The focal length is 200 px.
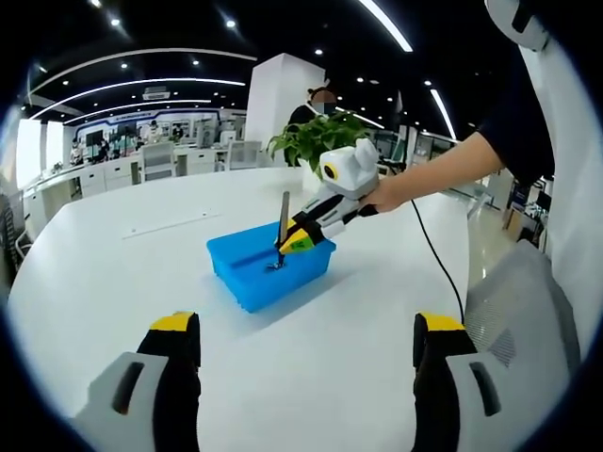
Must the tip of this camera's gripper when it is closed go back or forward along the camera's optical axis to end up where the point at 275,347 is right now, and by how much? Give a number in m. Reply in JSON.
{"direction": "forward", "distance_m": 0.072}

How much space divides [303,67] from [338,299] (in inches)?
153.50

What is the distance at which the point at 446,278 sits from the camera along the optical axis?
1.083ft

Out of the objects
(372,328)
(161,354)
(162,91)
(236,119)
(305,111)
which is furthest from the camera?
(236,119)

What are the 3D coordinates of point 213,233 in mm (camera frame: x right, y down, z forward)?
(-201, 13, 401)

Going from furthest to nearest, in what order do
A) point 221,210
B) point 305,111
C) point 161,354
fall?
point 305,111
point 221,210
point 161,354

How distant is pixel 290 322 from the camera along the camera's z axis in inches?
8.83

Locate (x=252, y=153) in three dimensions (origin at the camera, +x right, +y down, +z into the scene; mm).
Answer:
(-752, -1041, 2639)

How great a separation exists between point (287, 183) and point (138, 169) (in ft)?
7.108

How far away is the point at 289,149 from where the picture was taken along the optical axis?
73.8cm

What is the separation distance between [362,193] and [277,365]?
0.798 feet

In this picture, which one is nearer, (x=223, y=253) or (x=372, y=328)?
(x=372, y=328)

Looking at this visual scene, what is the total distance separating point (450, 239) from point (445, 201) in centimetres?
84.4

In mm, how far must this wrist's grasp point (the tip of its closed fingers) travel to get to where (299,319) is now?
128

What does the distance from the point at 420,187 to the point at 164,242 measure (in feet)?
1.581

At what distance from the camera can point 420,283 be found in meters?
0.314

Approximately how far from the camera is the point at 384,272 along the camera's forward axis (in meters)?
0.343

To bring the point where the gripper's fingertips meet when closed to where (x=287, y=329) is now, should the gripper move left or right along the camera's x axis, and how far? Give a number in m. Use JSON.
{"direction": "left", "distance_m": 0.025}

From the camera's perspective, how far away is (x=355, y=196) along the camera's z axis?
0.882 ft

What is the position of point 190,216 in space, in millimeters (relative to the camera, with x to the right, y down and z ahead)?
(-302, -29, 461)

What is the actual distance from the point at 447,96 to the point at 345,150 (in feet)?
15.446

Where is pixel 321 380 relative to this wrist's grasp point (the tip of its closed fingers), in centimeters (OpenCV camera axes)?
(1.2, 9.4, 3.8)

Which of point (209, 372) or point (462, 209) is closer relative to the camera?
point (209, 372)

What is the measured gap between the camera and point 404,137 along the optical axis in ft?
5.542

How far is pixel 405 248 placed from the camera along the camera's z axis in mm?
439

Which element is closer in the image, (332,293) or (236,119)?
(332,293)

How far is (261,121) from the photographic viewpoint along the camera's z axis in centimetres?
316.6
